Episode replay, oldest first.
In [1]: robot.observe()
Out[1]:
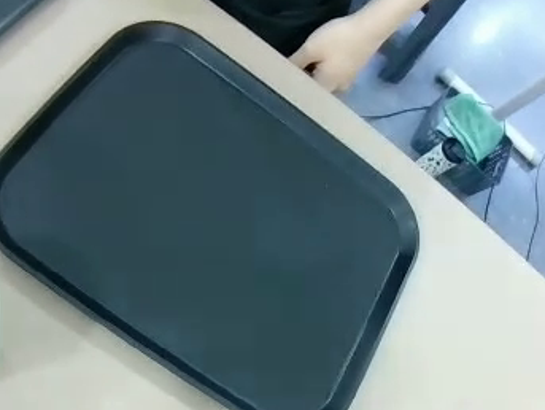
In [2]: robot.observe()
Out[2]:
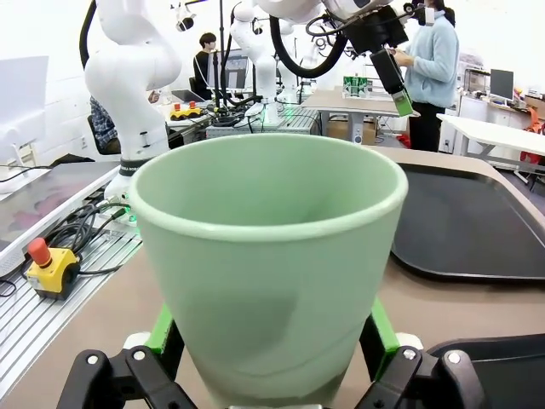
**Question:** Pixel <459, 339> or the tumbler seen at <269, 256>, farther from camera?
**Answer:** Pixel <459, 339>.

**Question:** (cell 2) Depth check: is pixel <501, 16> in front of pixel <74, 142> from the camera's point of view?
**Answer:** No.

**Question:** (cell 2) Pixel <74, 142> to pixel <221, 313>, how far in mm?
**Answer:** 3190 mm.

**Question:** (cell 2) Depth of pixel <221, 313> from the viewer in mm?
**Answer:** 68 mm.

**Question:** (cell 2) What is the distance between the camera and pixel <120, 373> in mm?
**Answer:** 81 mm.

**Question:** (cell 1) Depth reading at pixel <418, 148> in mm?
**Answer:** 1773 mm.

